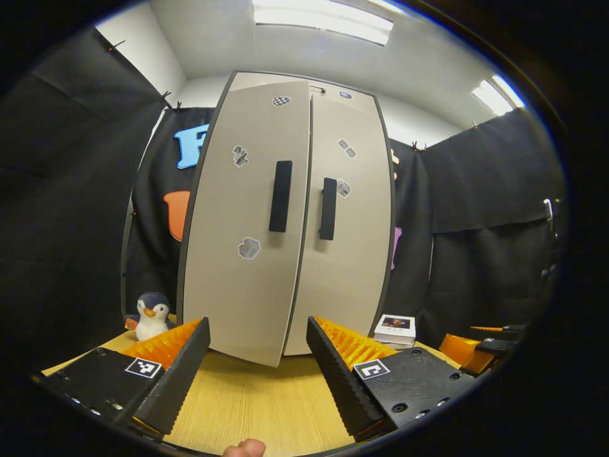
**Question:** What's the depth to the penguin plushie, in mm? Roughly is fine.
**Answer:** Approximately 407 millimetres.

**Question:** Does this frame include the shoe cabinet?
**Answer:** yes

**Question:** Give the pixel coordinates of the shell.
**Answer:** The camera can't see the shell from here.

